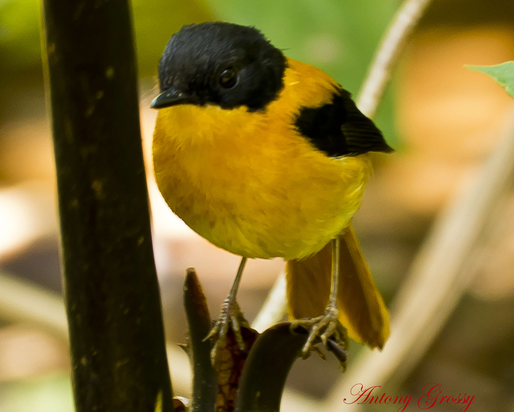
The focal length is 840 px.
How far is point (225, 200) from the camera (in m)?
0.161
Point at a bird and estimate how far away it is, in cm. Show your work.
Position in the image: (269, 173)
Endpoints: (194, 24), (369, 346)
Apparent span = √((369 - 194)² + (346 - 24)²) = 366 px
Actual span ≈ 7.2 cm
Depth = focal length · actual span / apparent span = 840 · 7.2 / 366 = 16.5 cm
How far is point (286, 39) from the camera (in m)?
0.241
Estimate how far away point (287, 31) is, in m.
0.241
